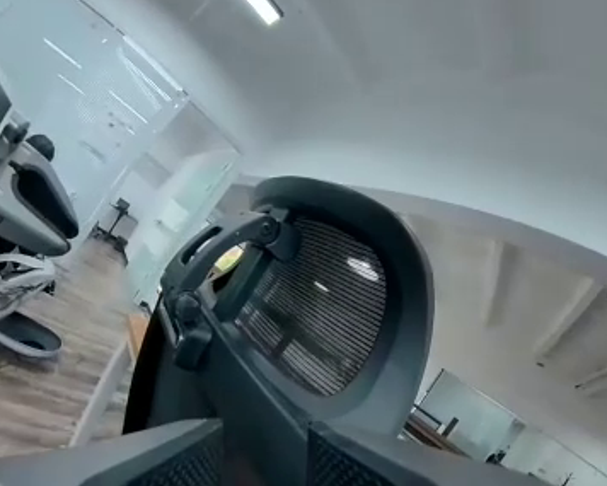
Operator: Please report the distance between the lens and pixel 65,157. Measure in feet. Format: JSON
Robot: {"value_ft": 6.1}
Operator: Identify whichever of pixel 150,299 and pixel 72,137 lies farther from the camera. Format: JSON
Robot: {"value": "pixel 150,299"}
Operator: Given 13ft, is pixel 128,106 nearer the camera than that? Format: JSON
Robot: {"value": true}
Operator: Give the depth of pixel 82,217 relative to the camera. Measure in feet. Format: JSON
Robot: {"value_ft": 6.7}
Operator: I want to know how far pixel 128,106 is from pixel 91,191. Measure in feet. Format: JSON
Robot: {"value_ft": 3.1}
Operator: Estimate the distance from the camera to pixel 91,191. Measure in feet. Format: JSON
Robot: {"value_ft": 6.8}
Operator: Based on this photo, what's the distance between pixel 72,137 and pixel 82,217? Measure in feet. Format: JSON
Robot: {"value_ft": 2.6}
Operator: What is the distance between the camera and pixel 67,185? Measure in feet. Format: JSON
Robot: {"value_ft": 6.2}
